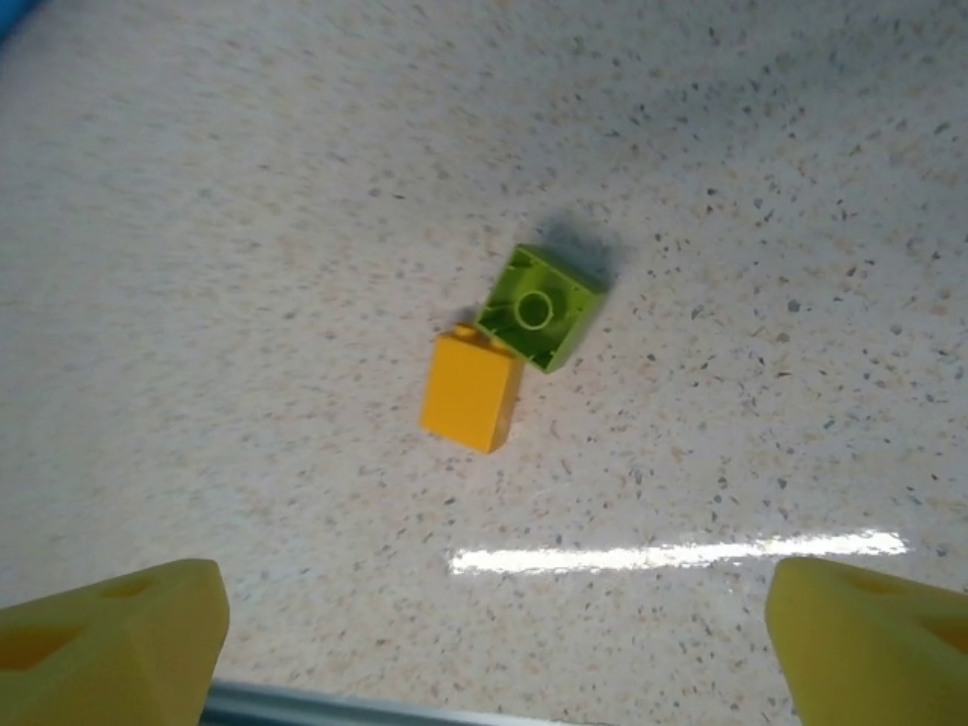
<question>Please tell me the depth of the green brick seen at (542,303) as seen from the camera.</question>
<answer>7.9 in</answer>
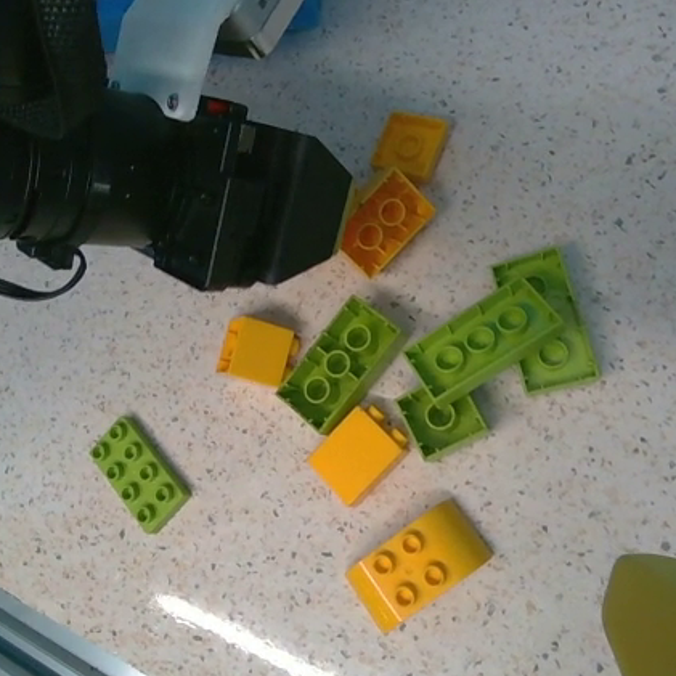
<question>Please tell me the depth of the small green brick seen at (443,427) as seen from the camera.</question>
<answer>11.1 in</answer>
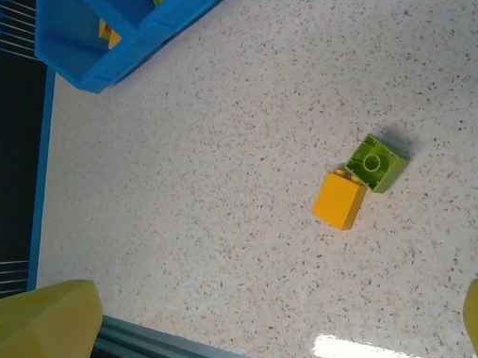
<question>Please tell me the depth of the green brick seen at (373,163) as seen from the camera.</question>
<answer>10.9 in</answer>
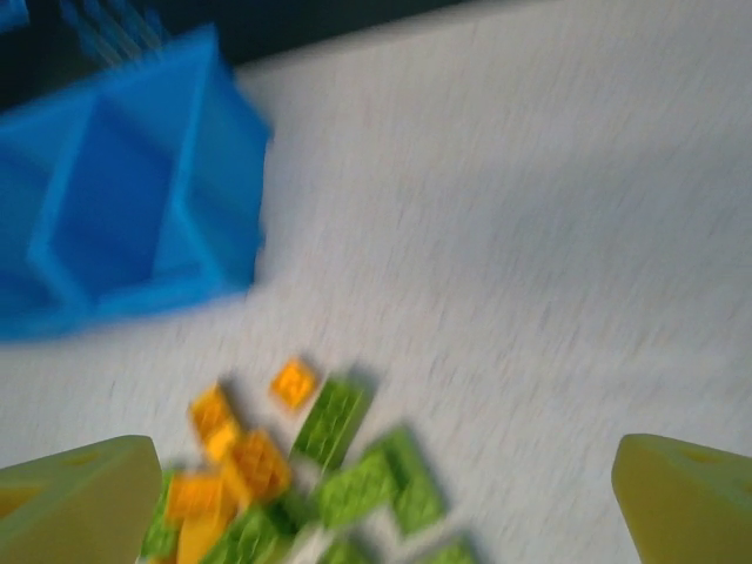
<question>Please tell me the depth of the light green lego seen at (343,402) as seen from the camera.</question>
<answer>13.1 in</answer>
